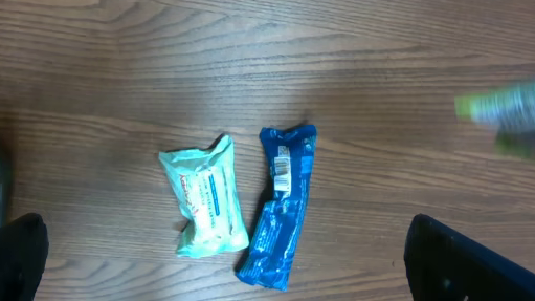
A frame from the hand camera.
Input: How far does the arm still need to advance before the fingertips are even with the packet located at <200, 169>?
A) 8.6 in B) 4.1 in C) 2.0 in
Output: A
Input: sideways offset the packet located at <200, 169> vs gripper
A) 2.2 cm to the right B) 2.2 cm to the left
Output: B
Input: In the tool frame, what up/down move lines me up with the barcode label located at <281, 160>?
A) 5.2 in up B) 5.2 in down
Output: B
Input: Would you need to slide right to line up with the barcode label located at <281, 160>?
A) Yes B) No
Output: A
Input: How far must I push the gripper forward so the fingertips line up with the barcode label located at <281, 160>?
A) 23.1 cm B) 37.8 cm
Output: A
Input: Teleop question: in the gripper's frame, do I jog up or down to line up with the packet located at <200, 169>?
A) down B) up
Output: A
